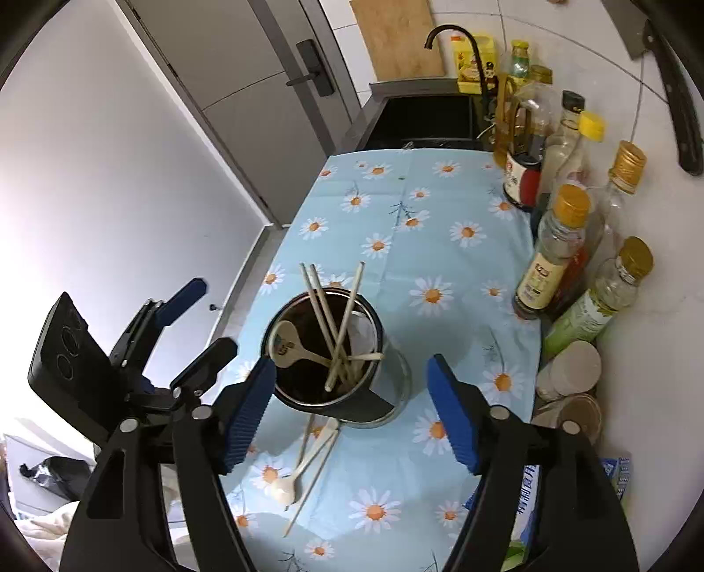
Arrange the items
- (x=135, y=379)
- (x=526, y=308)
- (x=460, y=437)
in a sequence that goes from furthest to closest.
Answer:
(x=526, y=308)
(x=135, y=379)
(x=460, y=437)

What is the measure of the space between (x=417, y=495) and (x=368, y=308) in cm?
24.0

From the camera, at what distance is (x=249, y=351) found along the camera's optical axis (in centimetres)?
42.2

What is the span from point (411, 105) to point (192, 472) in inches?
40.86

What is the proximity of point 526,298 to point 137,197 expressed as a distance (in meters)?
1.520

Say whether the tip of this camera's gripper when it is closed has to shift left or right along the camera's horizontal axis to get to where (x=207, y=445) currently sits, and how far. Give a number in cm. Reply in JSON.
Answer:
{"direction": "left", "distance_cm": 4.4}

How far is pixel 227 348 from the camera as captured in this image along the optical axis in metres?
0.150

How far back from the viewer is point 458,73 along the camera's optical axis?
62.6 centimetres

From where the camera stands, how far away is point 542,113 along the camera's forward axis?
24.3 cm

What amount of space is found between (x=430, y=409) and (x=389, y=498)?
0.125m

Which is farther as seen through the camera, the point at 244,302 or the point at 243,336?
the point at 244,302

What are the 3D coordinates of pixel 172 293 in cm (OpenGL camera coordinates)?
(-98.3, -0.6, -127.2)

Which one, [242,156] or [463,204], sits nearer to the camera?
[463,204]

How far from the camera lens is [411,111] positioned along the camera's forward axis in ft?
2.584

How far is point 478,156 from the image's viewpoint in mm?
491

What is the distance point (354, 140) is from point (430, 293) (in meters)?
0.520

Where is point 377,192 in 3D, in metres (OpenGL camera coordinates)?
(0.056, 0.201, -0.517)

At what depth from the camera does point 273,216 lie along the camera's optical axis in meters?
1.830

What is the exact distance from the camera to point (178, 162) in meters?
1.148

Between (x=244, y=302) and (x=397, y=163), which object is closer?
(x=397, y=163)

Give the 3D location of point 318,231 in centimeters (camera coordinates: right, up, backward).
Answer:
(-5.9, 11.7, -50.9)

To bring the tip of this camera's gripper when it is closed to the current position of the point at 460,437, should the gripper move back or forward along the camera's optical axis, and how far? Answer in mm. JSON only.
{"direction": "back", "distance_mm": 51}

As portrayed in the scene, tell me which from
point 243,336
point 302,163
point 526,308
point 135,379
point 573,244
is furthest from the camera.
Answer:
point 302,163

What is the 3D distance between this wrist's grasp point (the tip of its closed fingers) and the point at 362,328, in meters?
0.115

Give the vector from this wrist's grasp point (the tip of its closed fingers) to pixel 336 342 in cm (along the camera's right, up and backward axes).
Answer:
(-1.3, -1.0, -12.0)

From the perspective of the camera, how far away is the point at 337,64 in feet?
2.503

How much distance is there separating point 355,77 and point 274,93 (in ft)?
1.284
